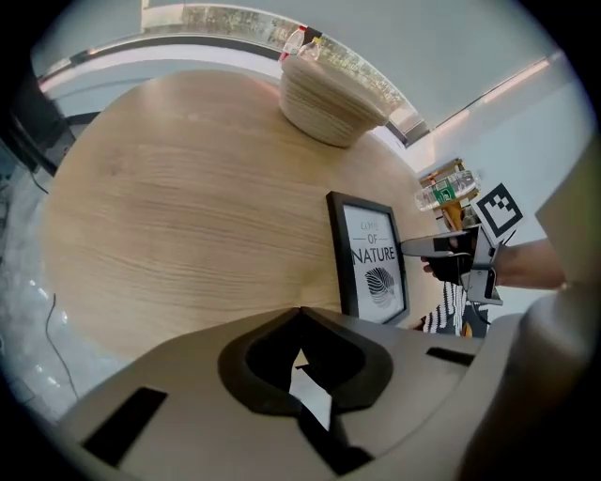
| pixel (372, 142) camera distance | 34cm |
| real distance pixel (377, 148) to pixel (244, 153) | 38cm |
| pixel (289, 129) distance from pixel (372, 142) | 29cm |
